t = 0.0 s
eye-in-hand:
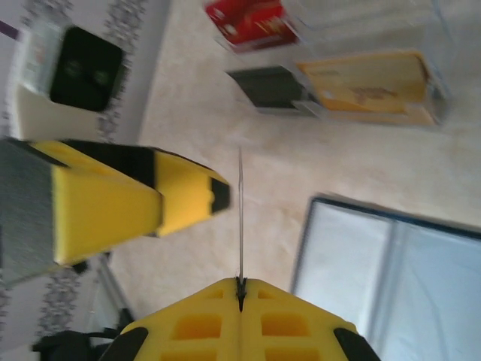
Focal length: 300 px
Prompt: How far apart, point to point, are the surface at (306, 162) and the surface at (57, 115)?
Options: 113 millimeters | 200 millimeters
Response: 200 millimeters

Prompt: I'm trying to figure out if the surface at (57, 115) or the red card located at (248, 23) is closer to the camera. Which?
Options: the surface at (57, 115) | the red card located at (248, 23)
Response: the surface at (57, 115)

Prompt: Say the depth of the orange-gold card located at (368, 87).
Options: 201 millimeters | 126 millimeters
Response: 201 millimeters

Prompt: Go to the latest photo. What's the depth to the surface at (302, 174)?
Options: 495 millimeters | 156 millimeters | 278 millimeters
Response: 278 millimeters

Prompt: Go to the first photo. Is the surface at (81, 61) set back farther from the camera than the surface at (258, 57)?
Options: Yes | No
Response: No

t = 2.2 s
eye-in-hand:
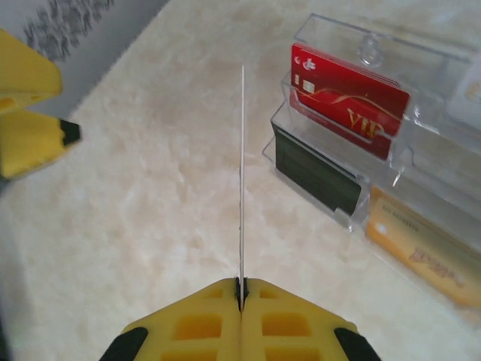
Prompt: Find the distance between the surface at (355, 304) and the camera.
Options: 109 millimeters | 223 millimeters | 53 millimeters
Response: 223 millimeters

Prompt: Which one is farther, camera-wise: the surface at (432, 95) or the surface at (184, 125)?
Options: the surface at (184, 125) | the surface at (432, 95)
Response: the surface at (184, 125)

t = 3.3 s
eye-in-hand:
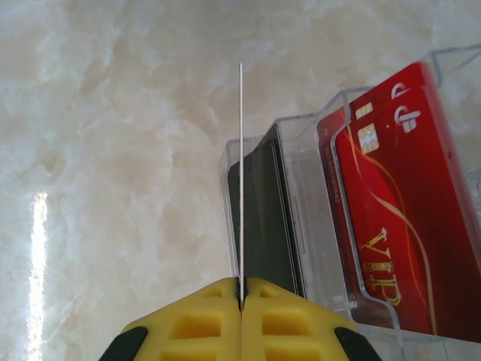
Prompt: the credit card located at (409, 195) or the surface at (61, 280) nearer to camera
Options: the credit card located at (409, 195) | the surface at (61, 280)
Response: the credit card located at (409, 195)

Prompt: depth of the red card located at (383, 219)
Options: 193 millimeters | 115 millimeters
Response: 115 millimeters

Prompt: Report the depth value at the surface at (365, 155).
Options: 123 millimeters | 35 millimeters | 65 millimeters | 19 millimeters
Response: 123 millimeters

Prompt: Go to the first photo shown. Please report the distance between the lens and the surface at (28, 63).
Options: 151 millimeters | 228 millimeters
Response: 151 millimeters

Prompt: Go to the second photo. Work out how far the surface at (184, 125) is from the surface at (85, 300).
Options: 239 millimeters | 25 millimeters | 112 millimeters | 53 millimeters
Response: 239 millimeters

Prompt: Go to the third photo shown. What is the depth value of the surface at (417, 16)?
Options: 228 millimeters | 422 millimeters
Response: 228 millimeters

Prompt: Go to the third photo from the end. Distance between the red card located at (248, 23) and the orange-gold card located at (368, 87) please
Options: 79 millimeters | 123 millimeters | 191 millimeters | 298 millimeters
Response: 123 millimeters

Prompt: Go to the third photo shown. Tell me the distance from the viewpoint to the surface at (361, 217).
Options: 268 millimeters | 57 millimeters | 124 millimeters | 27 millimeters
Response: 124 millimeters

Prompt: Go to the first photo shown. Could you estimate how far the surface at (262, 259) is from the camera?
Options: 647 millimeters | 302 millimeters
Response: 302 millimeters

